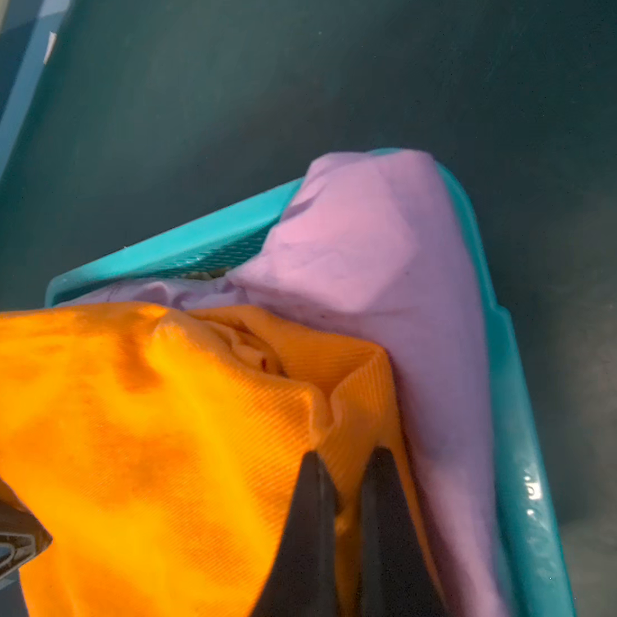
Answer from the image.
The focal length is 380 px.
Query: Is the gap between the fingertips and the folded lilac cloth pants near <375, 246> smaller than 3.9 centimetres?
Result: no
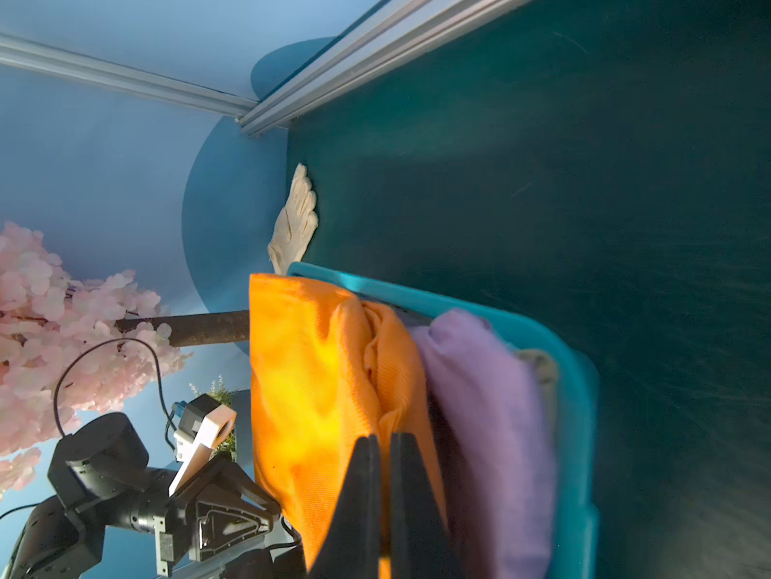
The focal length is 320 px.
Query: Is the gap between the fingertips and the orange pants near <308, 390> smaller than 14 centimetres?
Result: no
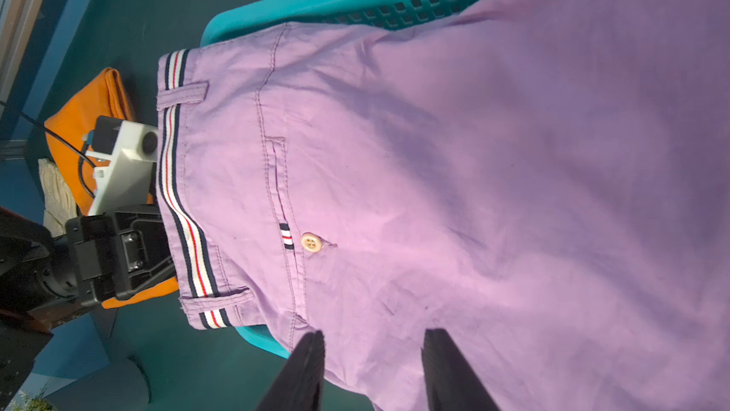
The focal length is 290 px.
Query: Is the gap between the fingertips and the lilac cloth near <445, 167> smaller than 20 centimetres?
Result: yes
